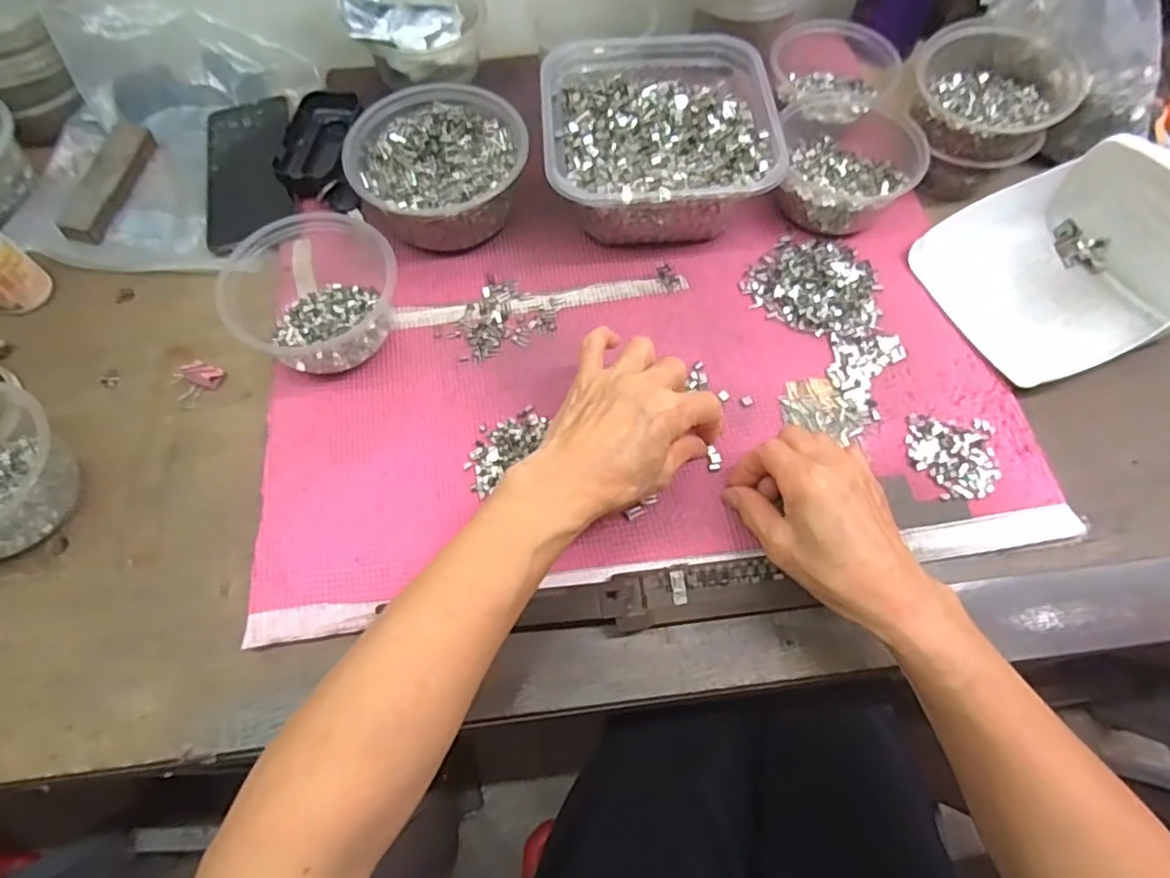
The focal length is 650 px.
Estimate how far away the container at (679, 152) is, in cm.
52.2
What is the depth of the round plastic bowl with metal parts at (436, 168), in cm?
51.4
